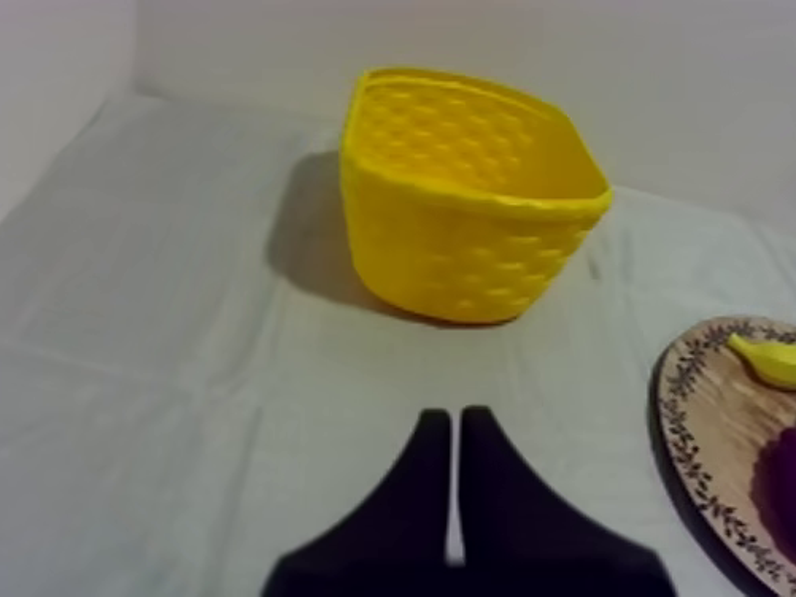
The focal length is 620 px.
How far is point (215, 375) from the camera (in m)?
0.358
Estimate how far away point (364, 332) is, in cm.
41.9
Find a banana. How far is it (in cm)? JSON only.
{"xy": [793, 365], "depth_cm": 44.8}
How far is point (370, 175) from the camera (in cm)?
36.6
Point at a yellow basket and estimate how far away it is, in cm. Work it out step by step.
Location: (501, 238)
Endpoints: (342, 173), (591, 228)
Apparent size = √((591 - 342)² + (228 - 173)²) = 255 px
True size ≈ 16.9 cm
Depth = focal length · true size / apparent size = 620 · 16.9 / 255 = 41.1 cm
